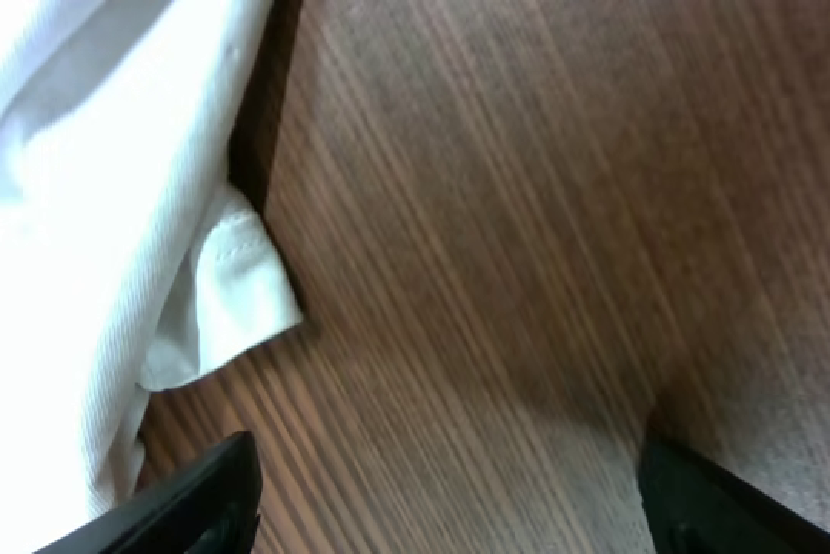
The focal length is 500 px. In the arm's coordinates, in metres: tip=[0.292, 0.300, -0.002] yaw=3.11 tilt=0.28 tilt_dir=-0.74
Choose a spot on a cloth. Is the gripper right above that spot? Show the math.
Cloth: at (132, 290)
Going straight down, the gripper lands at: (470, 430)
Gap right in the picture ≈ -0.064 m
Gap up in the picture ≈ 0.031 m
Picture right, in the arm's axes = (cos(yaw), sin(yaw)) = (cos(3.11), sin(3.11)) = (-1.000, 0.032)
Picture up, in the arm's axes = (-sin(yaw), cos(yaw)) = (-0.032, -1.000)
Move = gap right * picture right + gap up * picture up = -0.064 * (-1.000, 0.032) + 0.031 * (-0.032, -1.000) = (0.063, -0.033) m
Target = tip + move = (0.292, 0.300) + (0.063, -0.033) = (0.355, 0.267) m
Length of the move = sqrt(0.063^2 + (-0.033)^2) = 0.071 m
Lined up (within 0.02 m)? 0.071 >= 0.02, so no
